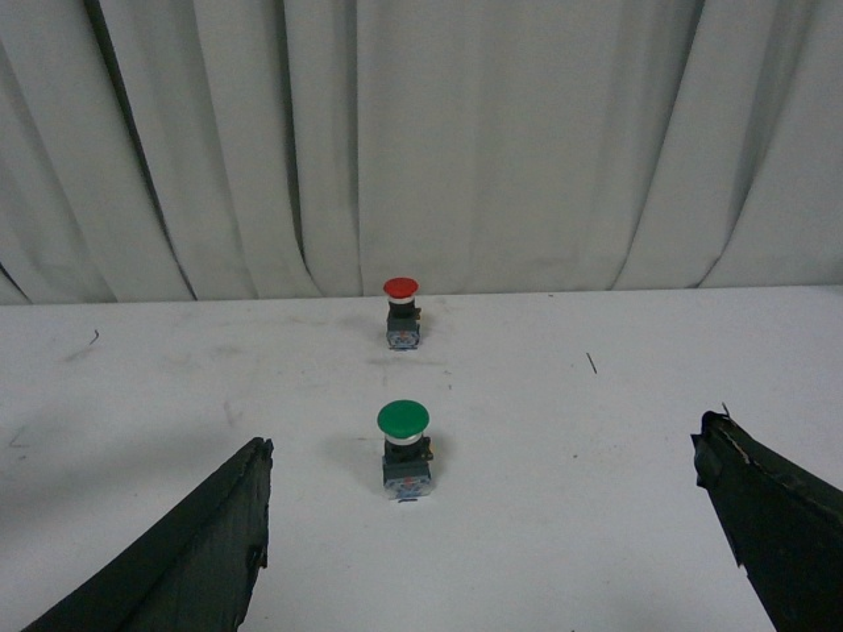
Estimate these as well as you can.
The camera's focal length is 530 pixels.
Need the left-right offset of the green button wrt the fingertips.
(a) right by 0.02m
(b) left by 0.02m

(b)

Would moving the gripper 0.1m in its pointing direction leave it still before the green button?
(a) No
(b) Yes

(b)

